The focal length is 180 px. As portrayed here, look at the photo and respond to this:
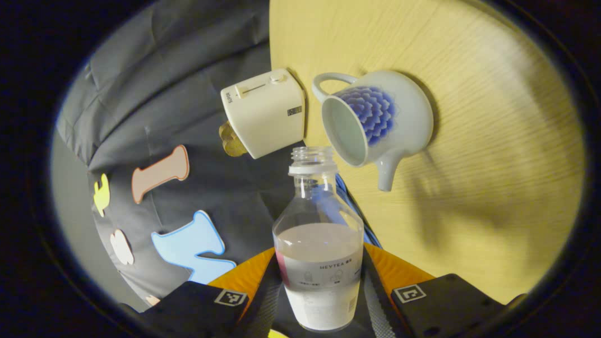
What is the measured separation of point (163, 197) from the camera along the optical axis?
0.451 meters

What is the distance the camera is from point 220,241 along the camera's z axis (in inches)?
16.76

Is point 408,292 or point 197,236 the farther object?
point 197,236

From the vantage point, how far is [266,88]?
0.957ft

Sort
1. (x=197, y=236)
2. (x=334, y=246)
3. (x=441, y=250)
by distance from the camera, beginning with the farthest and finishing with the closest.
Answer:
(x=197, y=236), (x=441, y=250), (x=334, y=246)

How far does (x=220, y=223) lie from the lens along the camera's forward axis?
0.441 m

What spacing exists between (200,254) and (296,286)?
47.0cm

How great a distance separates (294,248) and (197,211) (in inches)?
18.42

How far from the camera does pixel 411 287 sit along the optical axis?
5.7 cm

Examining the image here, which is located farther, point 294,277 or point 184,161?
point 184,161

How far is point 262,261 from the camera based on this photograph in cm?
10.9

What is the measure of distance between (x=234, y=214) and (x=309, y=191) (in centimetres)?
40.9

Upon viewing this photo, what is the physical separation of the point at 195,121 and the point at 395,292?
66.3 centimetres

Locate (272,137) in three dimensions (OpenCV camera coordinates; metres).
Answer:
(-0.062, -0.078, 0.378)

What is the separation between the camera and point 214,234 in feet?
1.410

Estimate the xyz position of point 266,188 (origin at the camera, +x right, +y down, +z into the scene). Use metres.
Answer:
(-0.093, 0.058, 0.474)

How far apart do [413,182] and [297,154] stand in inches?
4.86

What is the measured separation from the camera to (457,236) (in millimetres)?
107

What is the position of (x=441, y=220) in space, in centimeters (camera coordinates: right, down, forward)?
(13.4, 5.7, 12.7)

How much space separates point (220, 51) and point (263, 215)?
48.9 centimetres

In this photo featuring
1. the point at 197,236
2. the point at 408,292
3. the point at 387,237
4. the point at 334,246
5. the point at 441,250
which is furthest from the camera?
the point at 197,236

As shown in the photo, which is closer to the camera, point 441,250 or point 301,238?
point 301,238

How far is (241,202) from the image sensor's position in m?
0.460
